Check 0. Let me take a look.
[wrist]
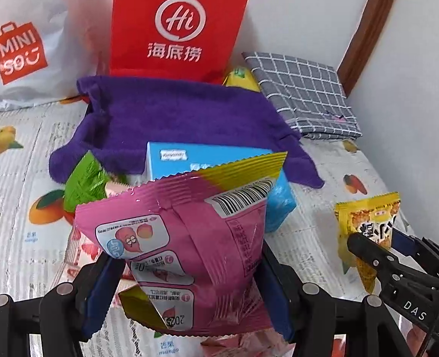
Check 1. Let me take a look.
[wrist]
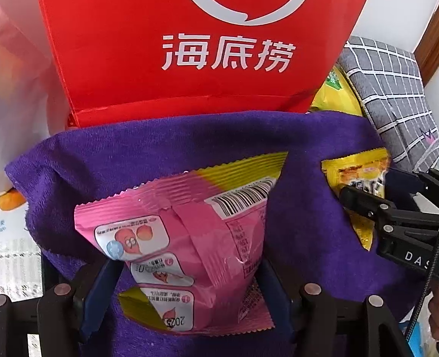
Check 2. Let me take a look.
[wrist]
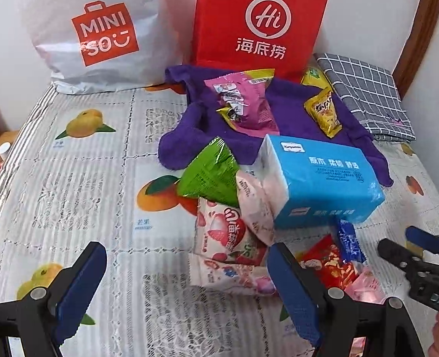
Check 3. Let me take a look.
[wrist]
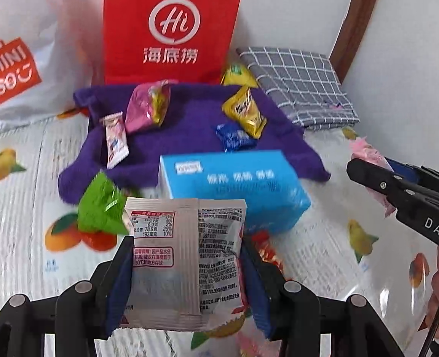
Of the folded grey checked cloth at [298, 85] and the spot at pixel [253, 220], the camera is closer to the spot at pixel [253, 220].
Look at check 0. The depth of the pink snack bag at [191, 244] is 8.1 cm.
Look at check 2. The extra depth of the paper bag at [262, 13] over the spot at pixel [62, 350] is 20.6 cm.
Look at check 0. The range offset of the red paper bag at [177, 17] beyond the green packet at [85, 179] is 12.1 cm.
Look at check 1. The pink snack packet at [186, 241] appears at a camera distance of 8.1 cm.
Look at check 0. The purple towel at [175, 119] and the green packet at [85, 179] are 20.8 cm apart.
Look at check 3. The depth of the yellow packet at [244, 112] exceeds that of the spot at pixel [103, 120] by 7.3 cm.
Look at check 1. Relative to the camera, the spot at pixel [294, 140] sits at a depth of 21.6 cm.
